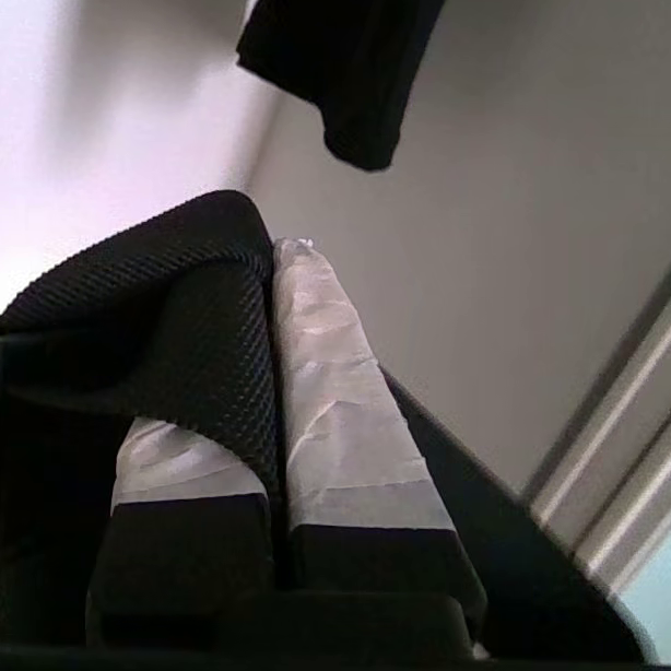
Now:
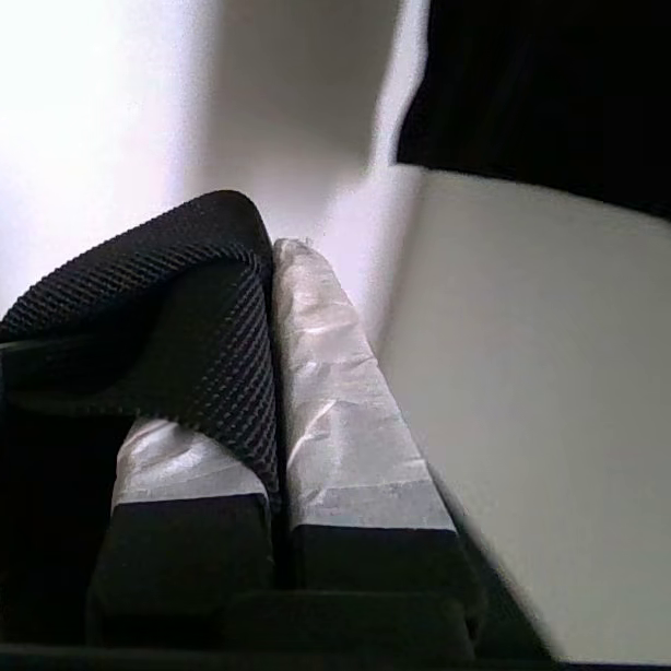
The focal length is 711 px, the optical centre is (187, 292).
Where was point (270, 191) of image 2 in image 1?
[143, 61]
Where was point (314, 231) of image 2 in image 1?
[181, 101]
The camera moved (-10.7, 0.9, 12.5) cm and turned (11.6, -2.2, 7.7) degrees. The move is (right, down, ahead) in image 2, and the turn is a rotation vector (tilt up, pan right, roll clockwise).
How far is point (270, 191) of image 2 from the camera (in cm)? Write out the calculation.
Same point in image 1: (143, 61)
Lens distortion: small
With the camera's turn undone = (143, 61) rotated by (-11.6, 2.2, -7.7) degrees = (152, 218)
Shift in x = 152 - 270 = -118 px
Pixels from centre = 152 - 187 = -35 px
Depth = (focal length * move right - pixels from centre * move ahead) / shift = (711 * (-10.7) - (-35) * 12.5) / (-118) = (-7607.7 - (-437.5)) / (-118) = -7170.2 / (-118) = 60.8 cm
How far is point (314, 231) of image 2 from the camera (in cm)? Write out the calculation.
Same point in image 1: (181, 101)
Lens distortion: small
With the camera's turn undone = (181, 101) rotated by (-11.6, 2.2, -7.7) degrees = (193, 250)
Shift in x = 193 - 314 = -121 px
Pixels from centre = 193 - 187 = 6 px
Depth = (focal length * move right - pixels from centre * move ahead) / shift = (711 * (-10.7) - 6 * 12.5) / (-121) = (-7607.7 - 75) / (-121) = -7682.7 / (-121) = 63.5 cm
